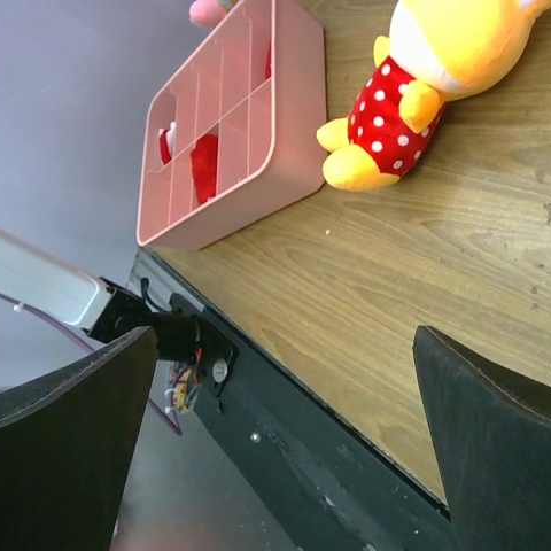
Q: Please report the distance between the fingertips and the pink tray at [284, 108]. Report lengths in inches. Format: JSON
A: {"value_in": 13.1}
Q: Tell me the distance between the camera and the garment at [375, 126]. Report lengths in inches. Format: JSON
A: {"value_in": 13.6}
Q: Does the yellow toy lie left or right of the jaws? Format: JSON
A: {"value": "right"}
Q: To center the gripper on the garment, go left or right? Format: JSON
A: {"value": "right"}
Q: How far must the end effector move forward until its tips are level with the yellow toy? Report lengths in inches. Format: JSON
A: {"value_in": 8.6}
